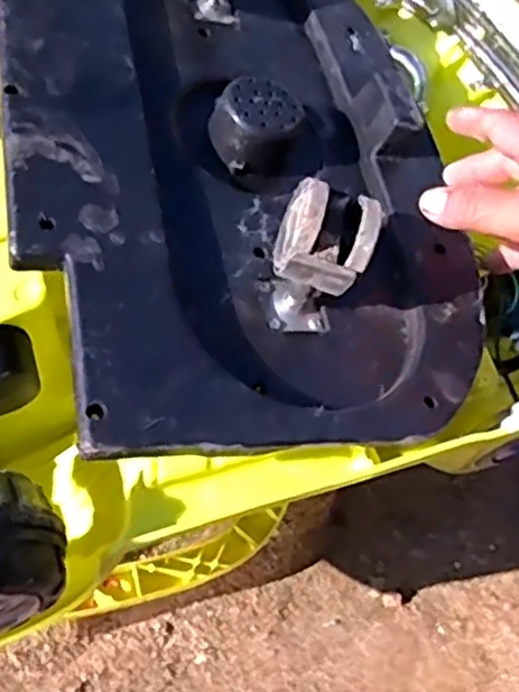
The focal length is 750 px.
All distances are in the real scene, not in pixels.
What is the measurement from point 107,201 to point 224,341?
9.8 cm

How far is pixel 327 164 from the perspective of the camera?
0.49m

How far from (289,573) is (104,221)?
0.52m

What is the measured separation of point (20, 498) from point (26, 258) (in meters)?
0.12

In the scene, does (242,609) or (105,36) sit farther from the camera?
(242,609)

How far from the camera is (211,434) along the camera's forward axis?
34.4 centimetres

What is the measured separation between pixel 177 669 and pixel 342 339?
462 millimetres

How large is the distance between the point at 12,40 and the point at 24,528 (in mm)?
278

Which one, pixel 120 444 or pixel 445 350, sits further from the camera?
pixel 445 350

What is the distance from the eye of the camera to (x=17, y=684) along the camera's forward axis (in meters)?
0.70

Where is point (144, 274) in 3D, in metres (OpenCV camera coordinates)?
(-0.059, -0.036, 0.373)

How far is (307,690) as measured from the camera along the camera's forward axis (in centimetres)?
74.0

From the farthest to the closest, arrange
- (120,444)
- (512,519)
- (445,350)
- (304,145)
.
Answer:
(512,519), (304,145), (445,350), (120,444)

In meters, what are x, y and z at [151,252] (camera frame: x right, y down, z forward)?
(-0.056, -0.048, 0.381)

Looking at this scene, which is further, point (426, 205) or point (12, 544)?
point (426, 205)

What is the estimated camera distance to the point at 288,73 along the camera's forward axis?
52.0 centimetres

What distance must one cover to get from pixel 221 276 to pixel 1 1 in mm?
219

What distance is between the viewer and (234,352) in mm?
383

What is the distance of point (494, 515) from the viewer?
2.829 ft

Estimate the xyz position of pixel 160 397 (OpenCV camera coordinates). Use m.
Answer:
(-0.046, 0.024, 0.343)

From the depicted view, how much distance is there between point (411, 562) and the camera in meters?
0.81

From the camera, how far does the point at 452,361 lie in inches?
16.34

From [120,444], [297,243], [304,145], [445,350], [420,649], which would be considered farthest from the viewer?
[420,649]
